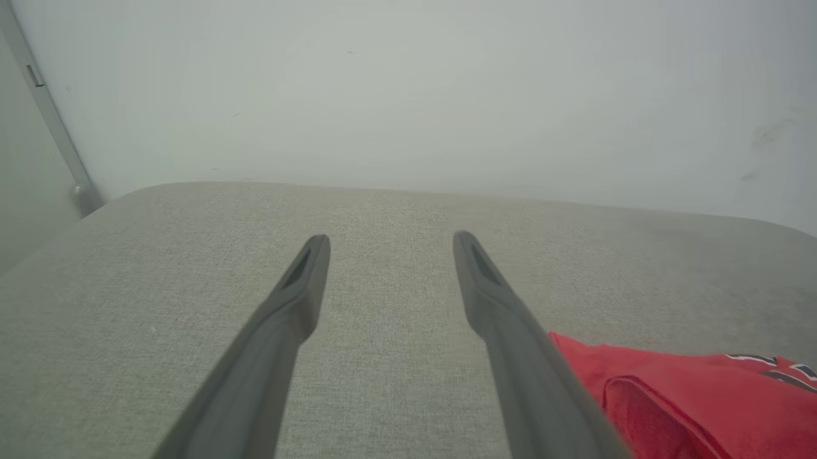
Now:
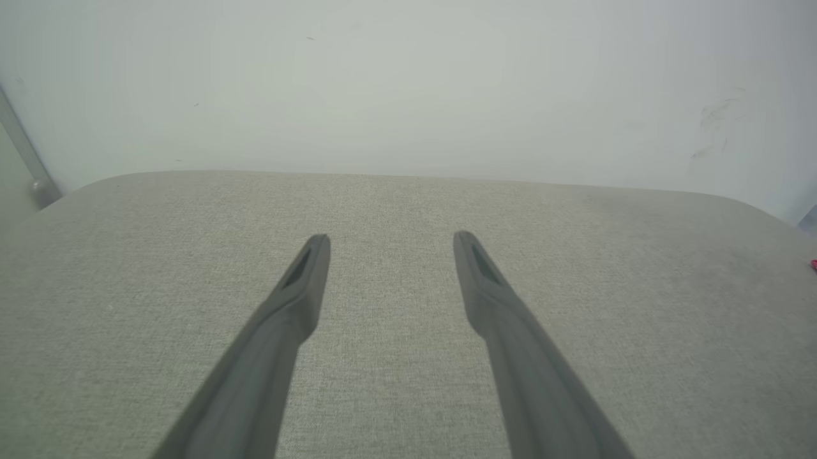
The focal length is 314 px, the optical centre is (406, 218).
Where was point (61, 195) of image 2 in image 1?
[103, 202]
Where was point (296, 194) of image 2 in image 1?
[334, 211]
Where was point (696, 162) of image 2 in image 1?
[746, 185]
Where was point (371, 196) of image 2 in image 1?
[409, 215]
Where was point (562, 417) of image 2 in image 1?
on the gripper
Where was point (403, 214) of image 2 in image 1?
[445, 237]
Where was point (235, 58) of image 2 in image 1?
[275, 71]
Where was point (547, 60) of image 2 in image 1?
[592, 77]
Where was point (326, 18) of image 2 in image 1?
[367, 33]
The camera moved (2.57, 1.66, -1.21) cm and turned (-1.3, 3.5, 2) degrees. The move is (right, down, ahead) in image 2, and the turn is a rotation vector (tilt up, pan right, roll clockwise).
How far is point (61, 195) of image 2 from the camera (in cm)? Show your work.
Match in image 1: (103, 202)
Lens distortion: too large to triangulate
Depth ≈ 64.4 cm
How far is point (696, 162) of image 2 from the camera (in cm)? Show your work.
Match in image 1: (746, 185)
Lens distortion: too large to triangulate
Depth ≈ 70.8 cm
